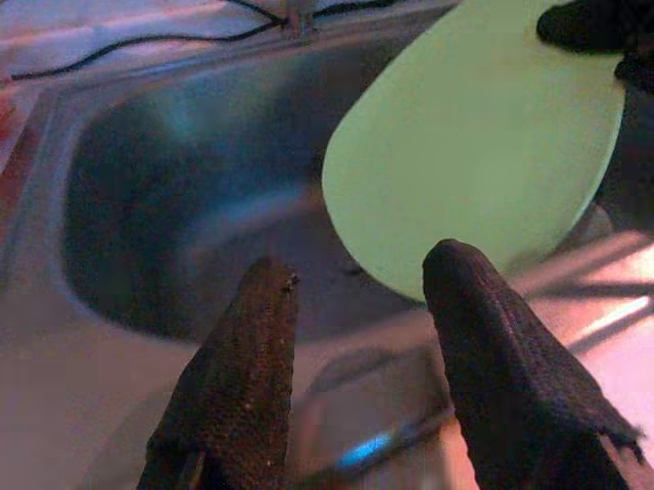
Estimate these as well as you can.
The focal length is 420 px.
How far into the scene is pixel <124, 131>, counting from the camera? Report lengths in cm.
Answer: Maybe 36.3 cm.
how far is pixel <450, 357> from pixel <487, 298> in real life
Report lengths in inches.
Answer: Around 0.7 in.
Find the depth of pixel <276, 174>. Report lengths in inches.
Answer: It's about 19.3 in away.
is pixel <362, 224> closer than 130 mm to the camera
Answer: no
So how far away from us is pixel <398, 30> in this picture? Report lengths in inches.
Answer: Looks like 18.0 in.
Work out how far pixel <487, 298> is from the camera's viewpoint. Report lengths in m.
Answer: Approximately 0.075 m.
